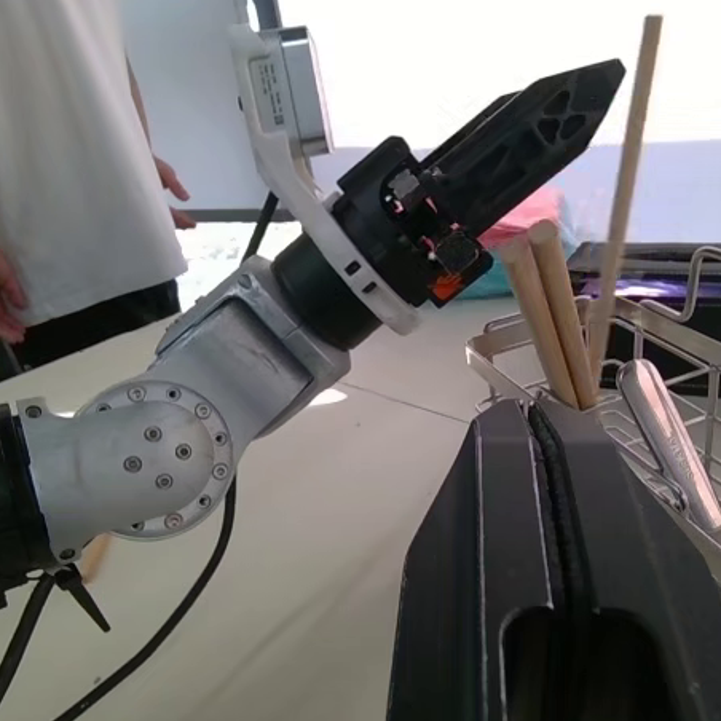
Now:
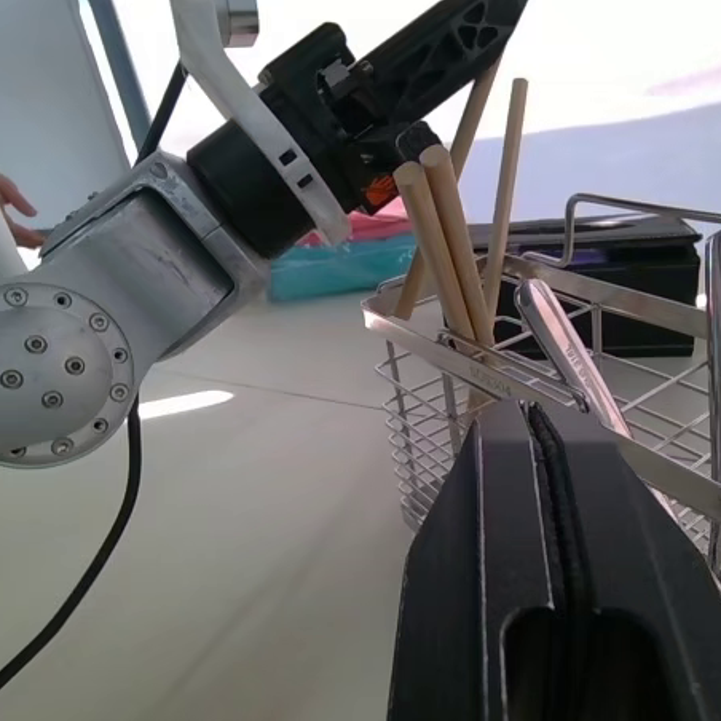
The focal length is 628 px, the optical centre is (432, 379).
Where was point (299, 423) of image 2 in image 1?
[402, 432]
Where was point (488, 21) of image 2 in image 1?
moved
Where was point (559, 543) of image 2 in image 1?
on the gripper
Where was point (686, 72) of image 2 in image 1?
out of view
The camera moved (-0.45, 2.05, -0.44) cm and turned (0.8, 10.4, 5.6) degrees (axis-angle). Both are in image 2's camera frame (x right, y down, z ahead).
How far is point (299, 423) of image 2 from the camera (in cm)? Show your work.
In image 1: (402, 432)
Lens distortion: small
With the camera's turn undone = (402, 432) rotated by (-0.8, -10.4, -5.6) degrees = (291, 451)
Shift in y = 451 − 423 = 28 px
Pixels from centre = 451 − 379 = 72 px
Depth = (focal length × move down − pixels from centre × move ahead) ÷ shift = (628 × 2.05 − 72 × (-0.44)) ÷ 28 = (1287.4 − (-31.68)) ÷ 28 = 1319.08 ÷ 28 = 47.1 cm
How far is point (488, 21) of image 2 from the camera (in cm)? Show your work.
In image 1: it moved, so can't triangulate
Depth ≈ 19.8 cm
